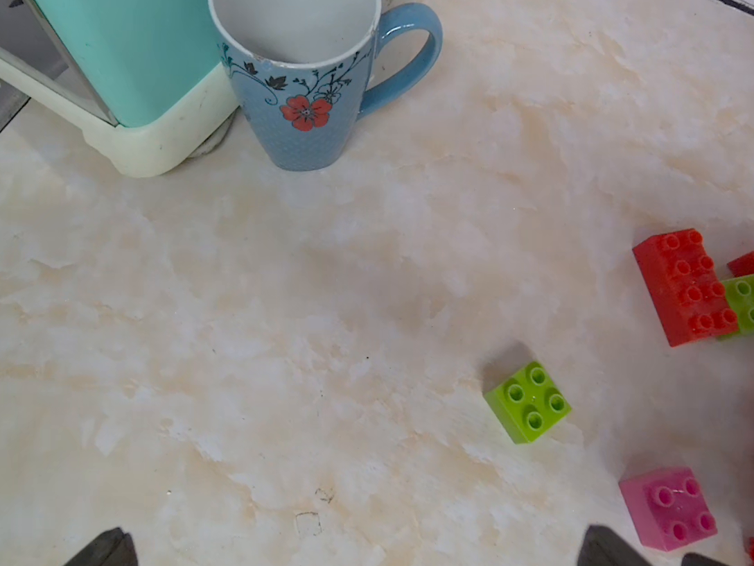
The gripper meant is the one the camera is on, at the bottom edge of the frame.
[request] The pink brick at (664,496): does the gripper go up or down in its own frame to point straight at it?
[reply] down
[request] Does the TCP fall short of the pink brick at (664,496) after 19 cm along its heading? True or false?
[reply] false
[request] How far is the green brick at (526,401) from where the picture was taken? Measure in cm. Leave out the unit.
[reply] 25.1
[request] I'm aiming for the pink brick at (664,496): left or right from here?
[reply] right
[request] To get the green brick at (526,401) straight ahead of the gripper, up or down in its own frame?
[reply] down
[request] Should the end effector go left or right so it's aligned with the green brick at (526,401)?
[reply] right
